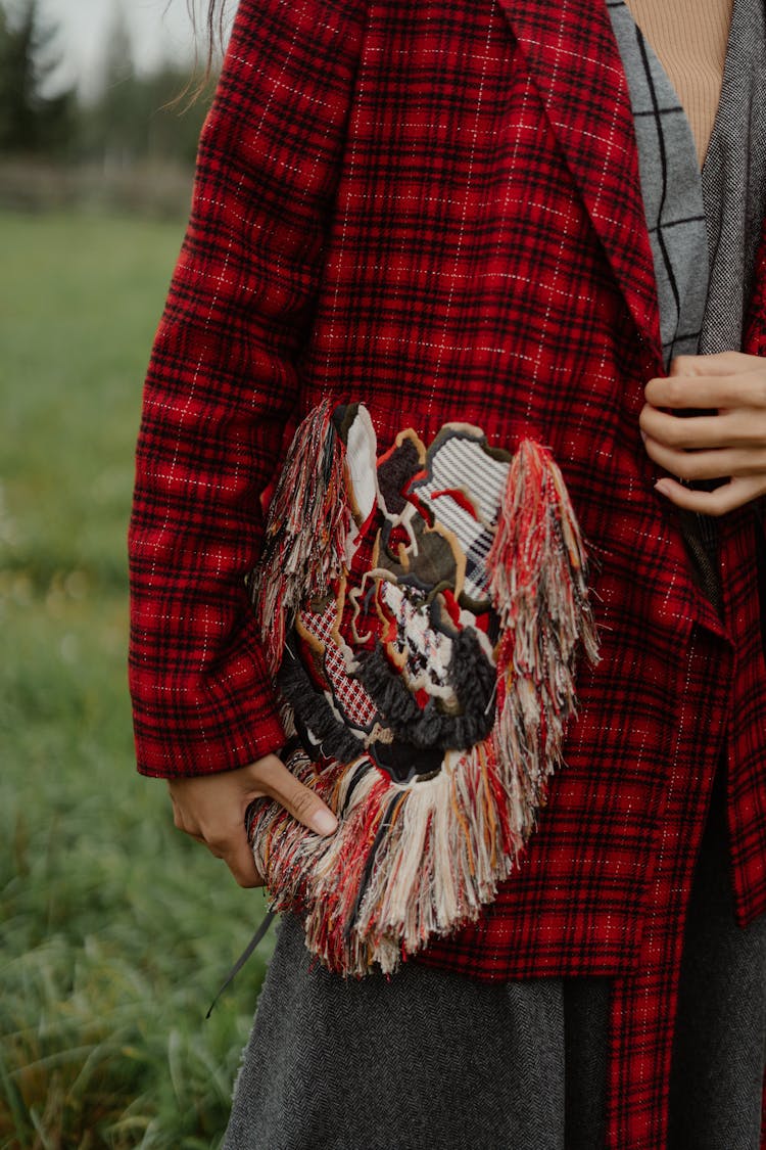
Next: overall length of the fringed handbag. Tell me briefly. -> The longest side of the fringed handbag is approximately 12.6 in.
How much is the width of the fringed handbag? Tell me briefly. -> Width-wise, the fringed handbag comes in at 6.9 in.
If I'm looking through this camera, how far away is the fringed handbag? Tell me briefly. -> The distance from the camera to the fringed handbag is 35.8 in.
